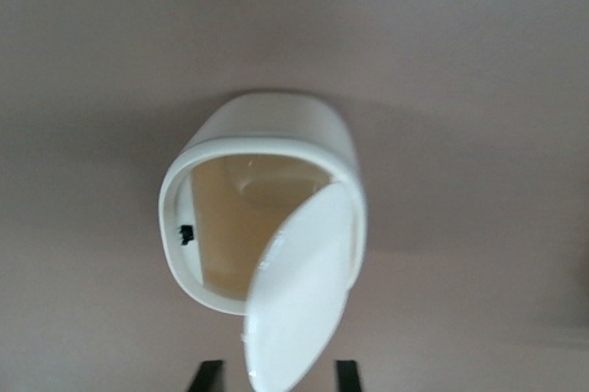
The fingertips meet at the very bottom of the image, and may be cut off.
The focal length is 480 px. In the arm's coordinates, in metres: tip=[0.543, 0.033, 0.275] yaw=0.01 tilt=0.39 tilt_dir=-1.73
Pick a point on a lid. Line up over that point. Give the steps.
Lid: at (297, 296)
Where the gripper would land: (308, 206)
Gap right in the image ≈ -0.005 m
Gap up in the image ≈ -0.048 m
Image right, in the arm's axes = (cos(yaw), sin(yaw)) = (cos(0.01), sin(0.01)) = (1.000, 0.010)
Image up, in the arm's axes = (-sin(yaw), cos(yaw)) = (-0.010, 1.000)
Move = gap right * image right + gap up * image up = -0.005 * (1.000, 0.010) + (-0.048) * (-0.010, 1.000) = (-0.005, -0.048) m
Target = tip + move = (0.543, 0.033) + (-0.005, -0.048) = (0.538, -0.015) m
Distance to move = sqrt((-0.005)^2 + (-0.048)^2) = 0.048 m
Lined up already (within 0.02 m)? 0.048 >= 0.02, so no
